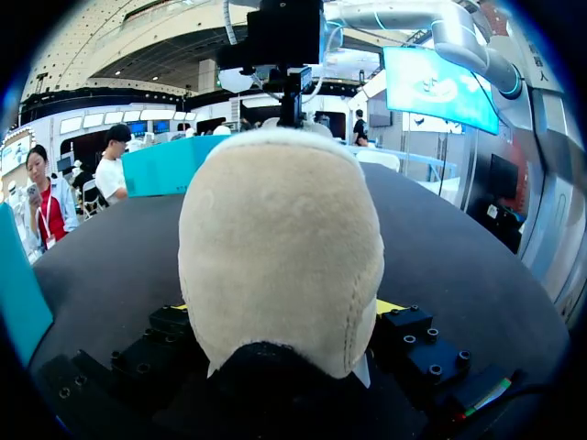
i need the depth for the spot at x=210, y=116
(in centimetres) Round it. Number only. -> 564
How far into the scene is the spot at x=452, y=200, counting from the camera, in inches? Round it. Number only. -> 57
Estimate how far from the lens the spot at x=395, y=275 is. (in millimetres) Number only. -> 169
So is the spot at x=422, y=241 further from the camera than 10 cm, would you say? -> yes
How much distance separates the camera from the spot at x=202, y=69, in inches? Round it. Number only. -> 191
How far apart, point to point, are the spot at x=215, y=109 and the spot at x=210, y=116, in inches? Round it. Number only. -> 13
